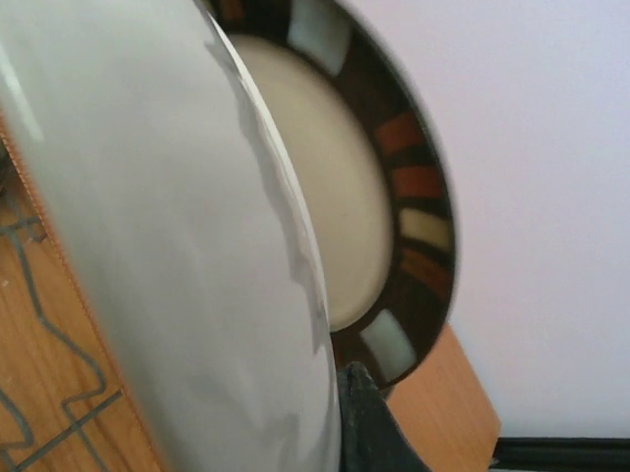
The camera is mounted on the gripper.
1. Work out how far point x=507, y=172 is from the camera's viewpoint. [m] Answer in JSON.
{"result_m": 0.465}
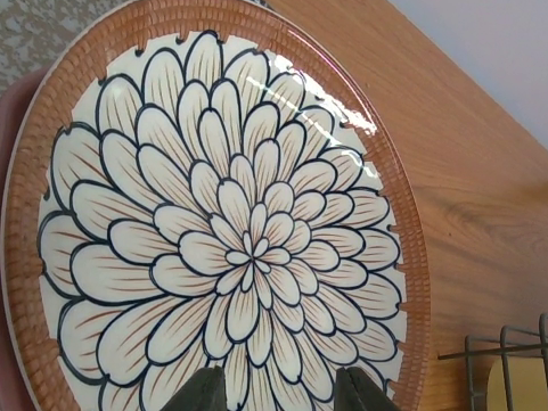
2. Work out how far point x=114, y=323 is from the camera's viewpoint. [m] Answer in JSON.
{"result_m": 0.143}
